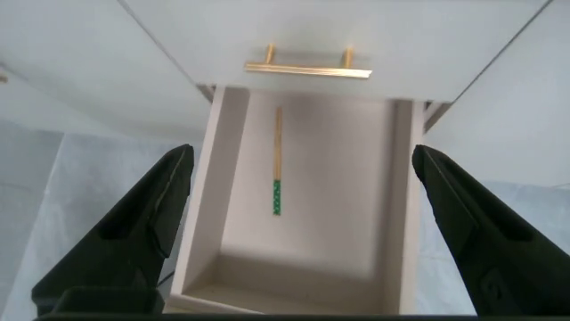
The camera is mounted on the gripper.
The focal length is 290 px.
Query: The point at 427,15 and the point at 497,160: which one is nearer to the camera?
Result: The point at 427,15
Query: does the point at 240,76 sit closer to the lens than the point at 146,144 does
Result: Yes
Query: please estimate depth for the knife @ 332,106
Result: I don't see a knife.
